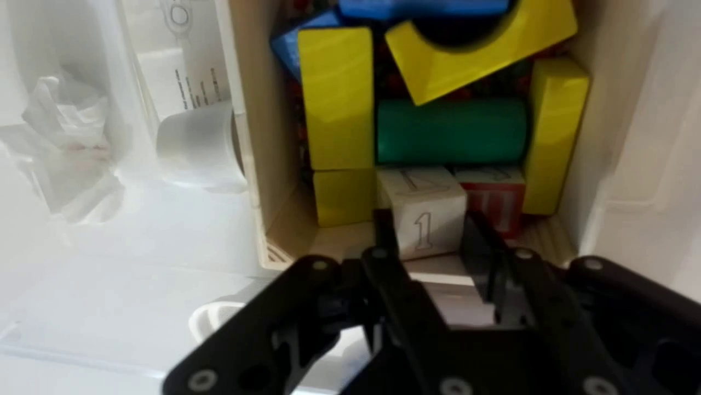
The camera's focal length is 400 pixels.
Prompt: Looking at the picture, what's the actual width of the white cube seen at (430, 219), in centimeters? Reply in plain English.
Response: To grasp the white cube seen at (430, 219), the gripper must open about 3.1 cm.

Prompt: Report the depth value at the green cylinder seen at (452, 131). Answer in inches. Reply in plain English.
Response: Relative to the camera, the green cylinder seen at (452, 131) sits at a depth of 6.6 in.

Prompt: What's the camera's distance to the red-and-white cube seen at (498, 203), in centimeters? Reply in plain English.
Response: The red-and-white cube seen at (498, 203) is at a depth of 16.9 cm.

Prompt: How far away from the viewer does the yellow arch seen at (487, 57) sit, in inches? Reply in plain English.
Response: From the viewpoint of this photo, the yellow arch seen at (487, 57) is 5.9 in away.

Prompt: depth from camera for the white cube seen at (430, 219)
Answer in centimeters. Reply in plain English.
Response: The white cube seen at (430, 219) lies at roughly 16.3 cm from the camera.

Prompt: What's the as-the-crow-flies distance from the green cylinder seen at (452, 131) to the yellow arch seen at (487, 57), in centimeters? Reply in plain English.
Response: The direct distance between the green cylinder seen at (452, 131) and the yellow arch seen at (487, 57) works out to 3.2 cm.

